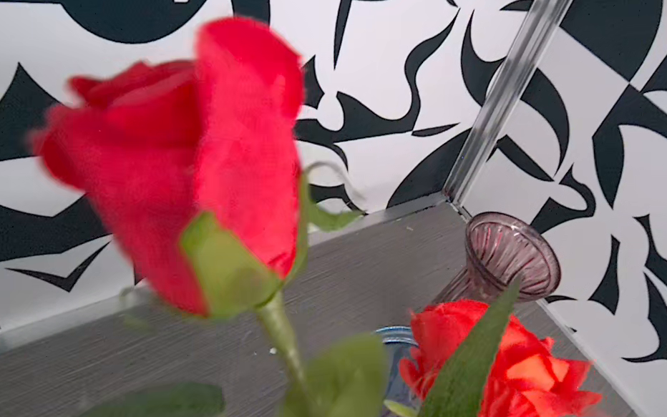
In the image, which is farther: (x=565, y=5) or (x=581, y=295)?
(x=581, y=295)

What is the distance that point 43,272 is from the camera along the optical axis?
503mm

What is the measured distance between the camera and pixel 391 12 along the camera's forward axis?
538 mm

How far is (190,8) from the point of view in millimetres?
420

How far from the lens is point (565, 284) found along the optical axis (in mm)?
723

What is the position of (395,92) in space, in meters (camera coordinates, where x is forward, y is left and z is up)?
(0.625, -0.085, 0.138)

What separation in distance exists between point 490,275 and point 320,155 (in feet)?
0.951

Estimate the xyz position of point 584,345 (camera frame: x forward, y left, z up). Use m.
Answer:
(0.716, -0.407, -0.206)

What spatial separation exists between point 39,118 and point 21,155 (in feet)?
0.114

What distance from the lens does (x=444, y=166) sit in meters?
0.807

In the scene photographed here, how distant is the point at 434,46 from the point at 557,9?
0.197 metres

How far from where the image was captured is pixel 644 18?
0.567 m

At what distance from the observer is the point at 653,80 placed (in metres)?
0.570

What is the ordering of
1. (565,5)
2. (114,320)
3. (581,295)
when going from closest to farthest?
(114,320), (565,5), (581,295)

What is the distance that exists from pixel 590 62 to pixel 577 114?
66 millimetres

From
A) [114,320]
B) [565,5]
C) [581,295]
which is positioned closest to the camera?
[114,320]

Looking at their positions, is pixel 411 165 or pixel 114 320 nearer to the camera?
pixel 114 320

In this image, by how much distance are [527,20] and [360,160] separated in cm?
30.2

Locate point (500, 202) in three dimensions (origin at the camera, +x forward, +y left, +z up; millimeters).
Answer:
(798, -292, 9)

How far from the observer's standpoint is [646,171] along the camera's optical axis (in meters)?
0.593

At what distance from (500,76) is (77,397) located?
0.659 metres

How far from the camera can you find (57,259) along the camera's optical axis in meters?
0.503
